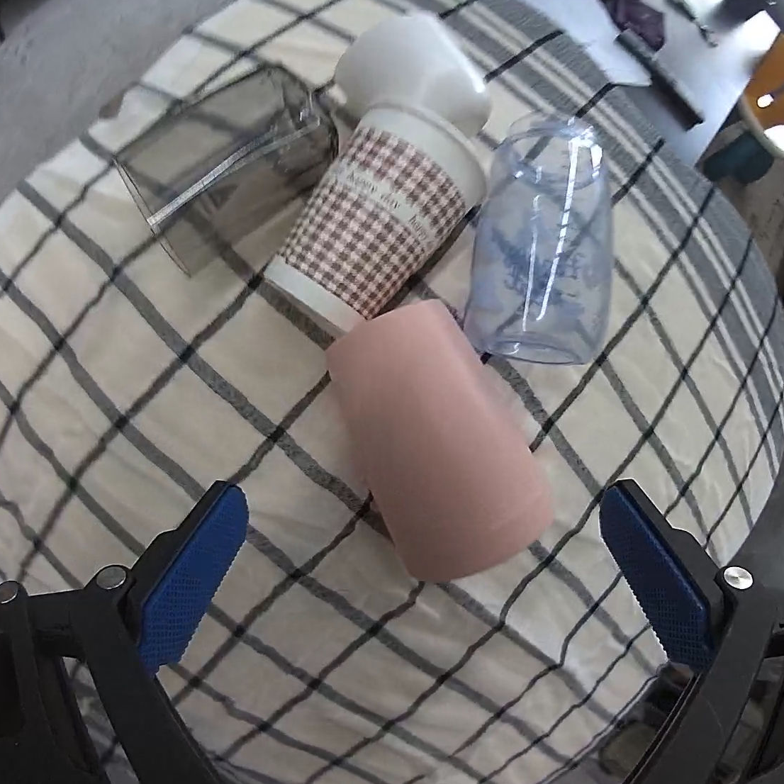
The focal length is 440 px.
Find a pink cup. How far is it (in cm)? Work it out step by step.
Position in the image: (461, 493)
Edge pixels: (378, 317), (494, 565)
Size in pixels = sqrt((494 - 378)^2 + (565 - 317)^2) = 274 px
Actual size: about 10.5 cm
Distance = focal length * actual size / size in pixels = 440 * 10.5 / 274 = 16.9 cm
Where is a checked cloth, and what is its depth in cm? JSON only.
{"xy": [84, 387], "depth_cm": 17.7}
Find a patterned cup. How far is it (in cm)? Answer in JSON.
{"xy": [407, 179], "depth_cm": 16.4}
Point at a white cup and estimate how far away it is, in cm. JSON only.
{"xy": [407, 57], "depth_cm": 16.6}
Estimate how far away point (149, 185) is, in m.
0.145
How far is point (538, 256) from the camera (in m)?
0.196
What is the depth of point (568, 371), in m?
0.246
